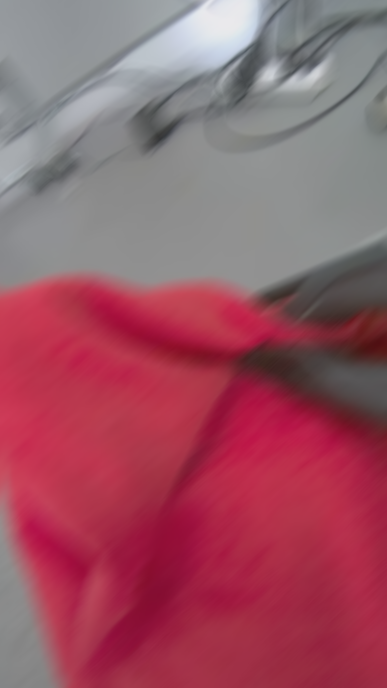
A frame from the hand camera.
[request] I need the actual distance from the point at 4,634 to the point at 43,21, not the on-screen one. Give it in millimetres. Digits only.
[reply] 913
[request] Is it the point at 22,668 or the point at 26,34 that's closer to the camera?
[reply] point at 22,668
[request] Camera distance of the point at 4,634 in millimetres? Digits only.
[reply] 169
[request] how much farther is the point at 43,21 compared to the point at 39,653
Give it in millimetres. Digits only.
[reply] 509
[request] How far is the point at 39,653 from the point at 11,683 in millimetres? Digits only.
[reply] 22
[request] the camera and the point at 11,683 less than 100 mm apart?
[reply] no
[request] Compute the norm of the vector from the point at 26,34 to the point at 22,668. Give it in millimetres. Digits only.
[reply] 921
